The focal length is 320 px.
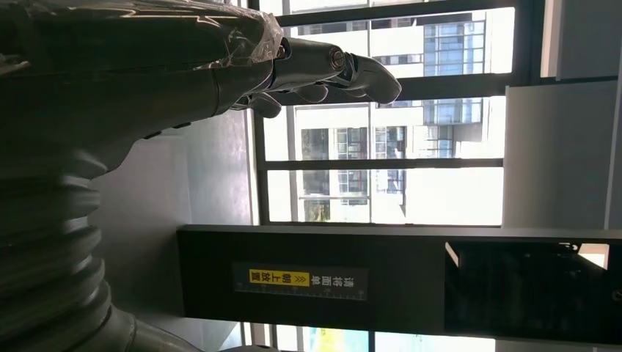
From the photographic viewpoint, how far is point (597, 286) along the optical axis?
1.256 feet

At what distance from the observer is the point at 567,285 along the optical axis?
390 mm

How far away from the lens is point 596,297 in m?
0.383

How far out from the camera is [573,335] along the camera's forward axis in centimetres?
39.0
